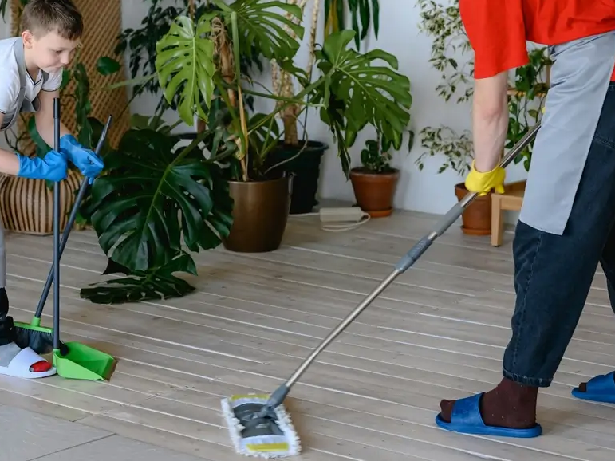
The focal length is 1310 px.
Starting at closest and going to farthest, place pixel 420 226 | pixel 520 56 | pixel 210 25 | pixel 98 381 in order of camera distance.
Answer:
1. pixel 520 56
2. pixel 98 381
3. pixel 210 25
4. pixel 420 226

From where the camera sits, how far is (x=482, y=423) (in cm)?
340

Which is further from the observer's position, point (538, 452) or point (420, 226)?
point (420, 226)

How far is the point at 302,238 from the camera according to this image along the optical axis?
5.81 meters

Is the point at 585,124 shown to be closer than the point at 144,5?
Yes

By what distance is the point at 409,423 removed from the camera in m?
3.52

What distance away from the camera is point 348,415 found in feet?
11.7

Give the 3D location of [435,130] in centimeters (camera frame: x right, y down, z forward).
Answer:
(62, -48, 633)

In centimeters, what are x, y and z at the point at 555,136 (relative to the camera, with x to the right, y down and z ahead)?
(60, -23, 318)

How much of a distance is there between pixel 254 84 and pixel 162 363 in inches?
118

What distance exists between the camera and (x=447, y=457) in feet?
10.7

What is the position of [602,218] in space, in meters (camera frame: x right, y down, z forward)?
(0.72, -0.03, 3.20)

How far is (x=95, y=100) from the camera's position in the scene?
6.69 metres

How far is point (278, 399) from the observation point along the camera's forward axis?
3.45m

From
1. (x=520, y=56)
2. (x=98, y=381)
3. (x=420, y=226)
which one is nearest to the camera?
(x=520, y=56)

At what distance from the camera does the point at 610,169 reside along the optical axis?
3181 mm

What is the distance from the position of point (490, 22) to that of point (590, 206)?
0.52 metres

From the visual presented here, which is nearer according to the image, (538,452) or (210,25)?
(538,452)

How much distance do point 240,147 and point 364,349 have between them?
57.9 inches

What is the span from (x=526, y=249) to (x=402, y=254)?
7.28 ft

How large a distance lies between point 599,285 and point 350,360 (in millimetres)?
1361

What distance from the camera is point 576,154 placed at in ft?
10.4

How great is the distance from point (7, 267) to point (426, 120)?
2.22 m
